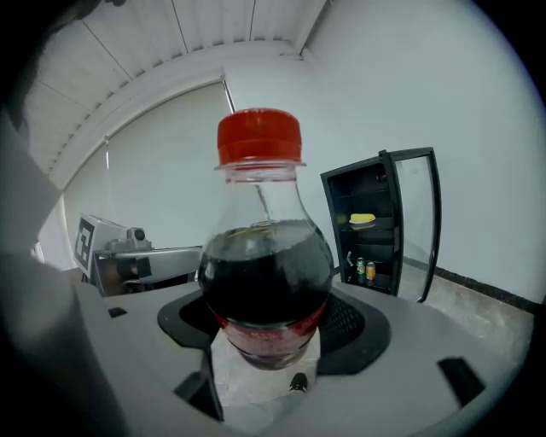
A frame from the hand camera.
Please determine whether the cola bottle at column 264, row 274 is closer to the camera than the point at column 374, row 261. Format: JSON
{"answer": true}
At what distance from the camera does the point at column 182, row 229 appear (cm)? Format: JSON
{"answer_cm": 117.3}
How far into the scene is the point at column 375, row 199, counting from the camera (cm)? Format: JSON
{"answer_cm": 75.6}
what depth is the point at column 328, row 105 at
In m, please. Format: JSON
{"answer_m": 1.125}
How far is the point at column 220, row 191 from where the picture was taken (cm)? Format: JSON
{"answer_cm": 124.0}
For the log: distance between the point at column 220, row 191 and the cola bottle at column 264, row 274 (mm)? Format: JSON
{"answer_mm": 1316}
